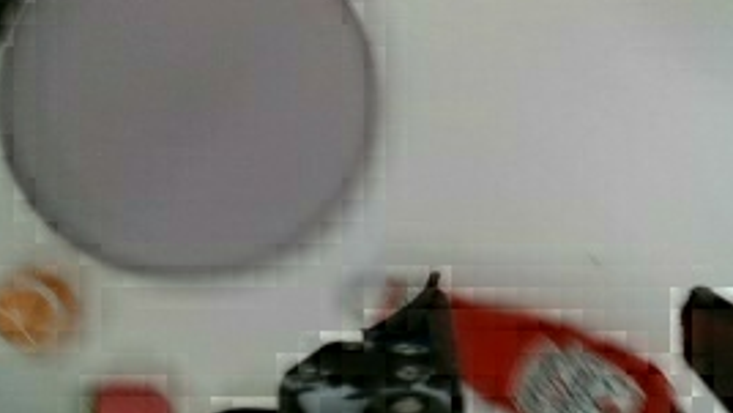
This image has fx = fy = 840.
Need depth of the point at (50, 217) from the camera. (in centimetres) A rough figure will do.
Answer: Approx. 54 cm.
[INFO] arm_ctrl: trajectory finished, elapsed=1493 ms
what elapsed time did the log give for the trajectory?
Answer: The log gives an elapsed time of 1493 ms.
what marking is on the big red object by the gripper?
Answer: A pale patch with dark markings
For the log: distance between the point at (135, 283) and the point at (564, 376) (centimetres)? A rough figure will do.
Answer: Approx. 27 cm.
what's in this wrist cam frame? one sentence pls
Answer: A blurry view of a white surface with a round grey disc-like object, a small orange item, a red object with a pale patch, another red item at the bottom edge, and black gripper parts.
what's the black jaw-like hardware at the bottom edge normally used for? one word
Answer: Gripping
